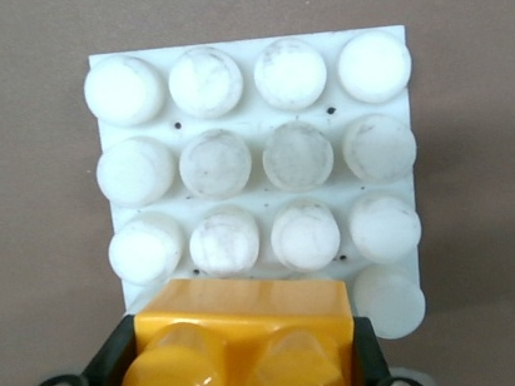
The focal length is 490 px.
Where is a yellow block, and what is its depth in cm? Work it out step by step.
Position in the image: (254, 352)
Opposite edges: (134, 363), (350, 365)
Size in pixels = sqrt((350 - 134)^2 + (365 - 363)^2) = 216 px
Actual size: about 5.8 cm
Distance from the camera = focal length * actual size / size in pixels = 490 * 5.8 / 216 = 13.2 cm
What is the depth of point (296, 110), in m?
0.192
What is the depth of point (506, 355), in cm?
22.2
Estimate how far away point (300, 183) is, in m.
0.184
